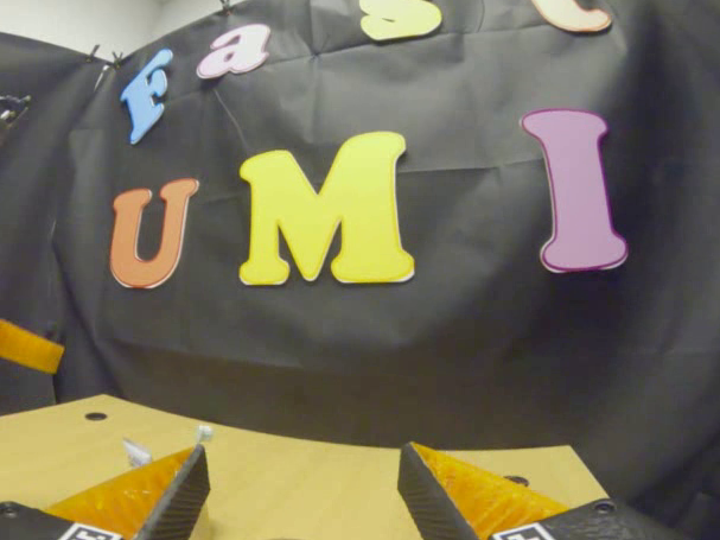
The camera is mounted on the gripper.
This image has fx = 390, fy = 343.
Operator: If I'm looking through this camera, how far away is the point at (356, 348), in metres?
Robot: About 0.652 m
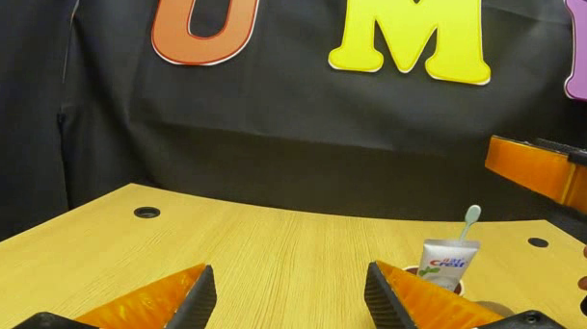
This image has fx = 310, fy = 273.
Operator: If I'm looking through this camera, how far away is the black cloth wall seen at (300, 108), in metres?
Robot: About 0.603 m
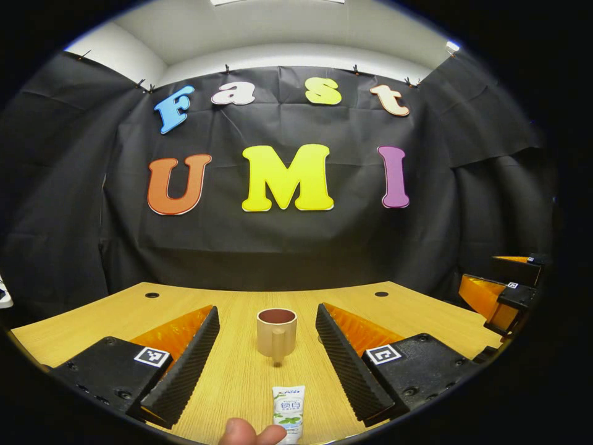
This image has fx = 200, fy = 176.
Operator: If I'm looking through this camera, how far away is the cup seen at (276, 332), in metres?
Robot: About 0.262 m
